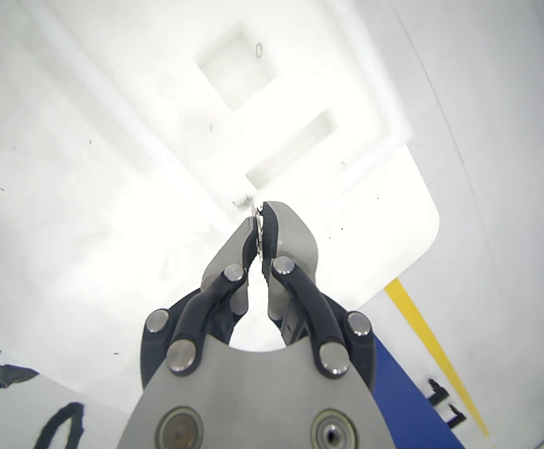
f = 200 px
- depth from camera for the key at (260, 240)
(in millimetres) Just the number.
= 116
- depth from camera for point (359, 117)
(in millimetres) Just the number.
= 216
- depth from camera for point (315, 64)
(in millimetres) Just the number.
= 192
